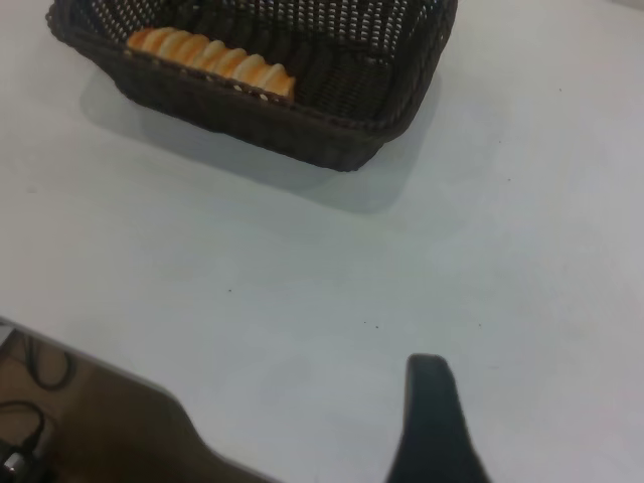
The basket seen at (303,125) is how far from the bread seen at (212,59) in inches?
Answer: Approx. 6 in
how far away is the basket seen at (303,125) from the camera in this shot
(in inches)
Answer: Approx. 17 in
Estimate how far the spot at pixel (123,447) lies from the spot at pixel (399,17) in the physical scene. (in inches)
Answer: Approx. 37 in
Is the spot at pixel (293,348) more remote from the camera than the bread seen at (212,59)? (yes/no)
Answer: No
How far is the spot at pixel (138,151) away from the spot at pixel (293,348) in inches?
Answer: Approx. 9 in
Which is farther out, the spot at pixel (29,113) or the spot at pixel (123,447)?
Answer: The spot at pixel (123,447)
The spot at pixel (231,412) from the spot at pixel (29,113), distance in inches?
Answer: Approx. 13 in
